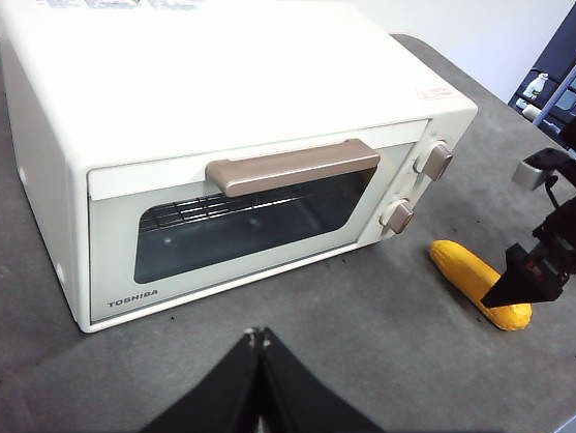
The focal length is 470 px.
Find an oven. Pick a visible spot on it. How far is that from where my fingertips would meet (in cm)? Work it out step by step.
Where the fingertips would meet: pixel (262, 362), depth ~ 12.3 cm
Oven: pixel (231, 155), depth ~ 30.5 cm
Ahead = object depth - fingertip depth = 30.5 - 12.3 = 18.2 cm
Right of the fingertips ~ -1.9 cm
Down from the fingertips ~ -9.0 cm
Total distance = sqrt(ahead**2 + right**2 + down**2) = sqrt(18.2**2 + (-1.9)**2 + (-9.0)**2) = 20.4 cm
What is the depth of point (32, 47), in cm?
31.4
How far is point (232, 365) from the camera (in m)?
0.104
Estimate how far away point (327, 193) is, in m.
0.466
